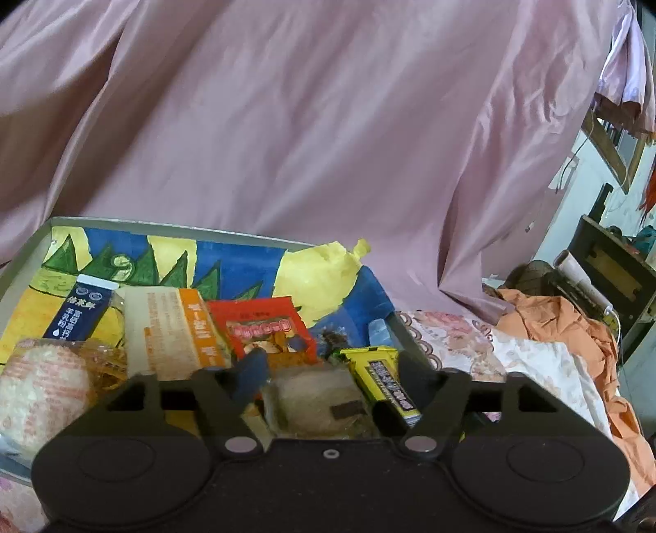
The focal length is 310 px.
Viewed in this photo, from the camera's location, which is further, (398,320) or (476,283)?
(476,283)

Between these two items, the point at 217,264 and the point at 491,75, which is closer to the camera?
the point at 217,264

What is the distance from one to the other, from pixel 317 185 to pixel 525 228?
57.1 cm

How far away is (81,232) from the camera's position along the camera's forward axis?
0.771ft

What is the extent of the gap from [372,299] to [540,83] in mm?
538

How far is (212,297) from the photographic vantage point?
272 mm

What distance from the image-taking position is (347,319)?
303 mm

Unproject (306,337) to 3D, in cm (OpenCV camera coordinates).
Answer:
(-2.1, 4.4, 24.9)

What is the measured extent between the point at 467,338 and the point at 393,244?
0.760ft

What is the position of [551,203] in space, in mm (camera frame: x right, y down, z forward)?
(630, -226, 692)

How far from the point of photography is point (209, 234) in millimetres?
303

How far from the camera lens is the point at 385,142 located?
364 millimetres

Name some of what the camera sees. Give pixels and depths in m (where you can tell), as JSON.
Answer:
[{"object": "round wrapped cake", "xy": [46, 393]}, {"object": "tray", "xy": [135, 223], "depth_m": 0.264}, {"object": "pink curtain", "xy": [328, 122], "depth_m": 0.323}]

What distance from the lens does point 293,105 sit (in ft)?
1.037

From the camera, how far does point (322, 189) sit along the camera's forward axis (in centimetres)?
37.6

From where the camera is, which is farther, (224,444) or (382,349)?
(382,349)

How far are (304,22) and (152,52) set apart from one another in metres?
0.188

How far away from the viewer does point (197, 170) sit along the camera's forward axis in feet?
1.071
